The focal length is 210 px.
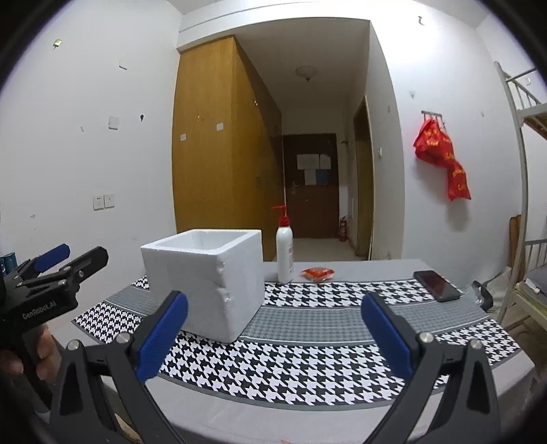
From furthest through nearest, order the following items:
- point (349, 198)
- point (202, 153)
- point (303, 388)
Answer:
1. point (349, 198)
2. point (202, 153)
3. point (303, 388)

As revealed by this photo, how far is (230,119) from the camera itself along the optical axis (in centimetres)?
146.2

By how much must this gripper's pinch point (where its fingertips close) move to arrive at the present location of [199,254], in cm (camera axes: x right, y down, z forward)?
(-10.6, -0.5, 15.2)

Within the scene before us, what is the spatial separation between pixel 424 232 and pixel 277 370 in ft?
4.864

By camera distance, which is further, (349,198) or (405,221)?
(349,198)

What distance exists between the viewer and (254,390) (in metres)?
0.213

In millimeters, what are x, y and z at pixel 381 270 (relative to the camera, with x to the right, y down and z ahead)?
(324, 115, 565)

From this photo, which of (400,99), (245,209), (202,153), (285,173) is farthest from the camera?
(285,173)

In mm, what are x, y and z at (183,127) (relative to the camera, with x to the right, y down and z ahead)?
(-793, -920, 1549)

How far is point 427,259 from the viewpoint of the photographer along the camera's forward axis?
1264mm

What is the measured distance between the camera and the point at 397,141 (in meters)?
1.248

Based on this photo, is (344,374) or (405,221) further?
(405,221)

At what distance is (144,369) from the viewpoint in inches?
2.25

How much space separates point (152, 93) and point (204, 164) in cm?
80.9

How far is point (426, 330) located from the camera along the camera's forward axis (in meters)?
0.274

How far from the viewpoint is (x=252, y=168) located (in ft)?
6.672

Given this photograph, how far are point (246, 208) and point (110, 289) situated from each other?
1.327m

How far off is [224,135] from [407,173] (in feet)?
4.578

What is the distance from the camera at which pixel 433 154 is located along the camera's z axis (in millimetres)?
1034

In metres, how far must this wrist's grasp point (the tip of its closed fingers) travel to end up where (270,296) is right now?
0.363

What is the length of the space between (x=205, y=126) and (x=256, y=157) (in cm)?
76.6

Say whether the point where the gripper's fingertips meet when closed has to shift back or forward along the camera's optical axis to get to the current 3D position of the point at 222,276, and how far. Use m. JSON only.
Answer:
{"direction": "forward", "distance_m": 0.155}

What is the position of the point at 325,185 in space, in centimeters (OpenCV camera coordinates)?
(99.0, -89.1, 383.8)

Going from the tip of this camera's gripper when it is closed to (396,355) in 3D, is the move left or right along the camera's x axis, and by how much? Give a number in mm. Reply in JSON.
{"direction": "right", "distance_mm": 50}

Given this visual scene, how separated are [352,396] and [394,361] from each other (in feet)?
0.646

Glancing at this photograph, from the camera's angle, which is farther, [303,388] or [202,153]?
[202,153]

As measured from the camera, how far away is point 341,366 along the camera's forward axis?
0.801ft
